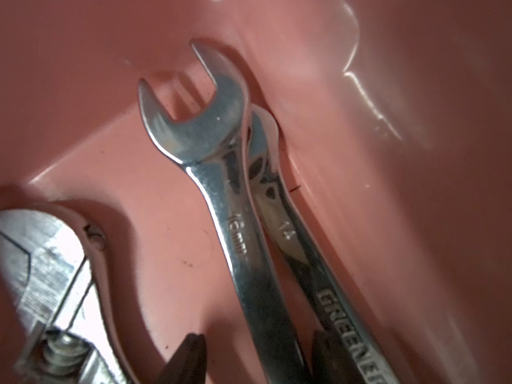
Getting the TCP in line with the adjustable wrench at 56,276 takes 7 centimeters left and 2 centimeters up.
